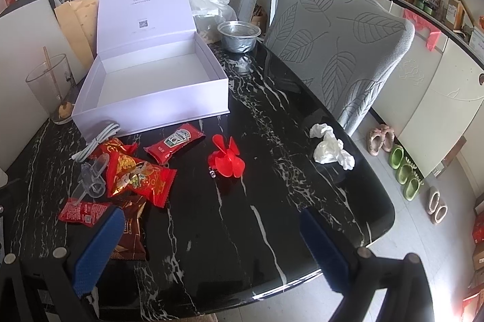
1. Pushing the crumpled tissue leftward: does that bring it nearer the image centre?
Yes.
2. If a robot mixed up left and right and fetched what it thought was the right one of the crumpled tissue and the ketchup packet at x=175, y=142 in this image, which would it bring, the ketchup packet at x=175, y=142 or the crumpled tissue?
The ketchup packet.
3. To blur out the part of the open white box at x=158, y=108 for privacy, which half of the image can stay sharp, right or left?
Right.
